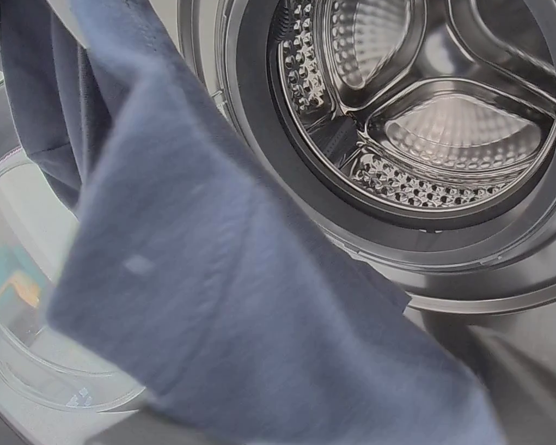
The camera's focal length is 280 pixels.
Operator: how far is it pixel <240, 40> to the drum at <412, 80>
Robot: 31.5 centimetres
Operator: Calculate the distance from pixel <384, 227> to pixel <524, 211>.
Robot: 17.3 centimetres
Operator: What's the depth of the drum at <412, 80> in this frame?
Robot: 39.7 centimetres
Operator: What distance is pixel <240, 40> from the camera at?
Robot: 23.3 centimetres
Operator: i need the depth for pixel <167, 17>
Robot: 27.2 centimetres
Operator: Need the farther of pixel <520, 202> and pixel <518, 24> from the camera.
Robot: pixel <518, 24>
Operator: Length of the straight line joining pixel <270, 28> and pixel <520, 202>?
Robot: 28.2 centimetres
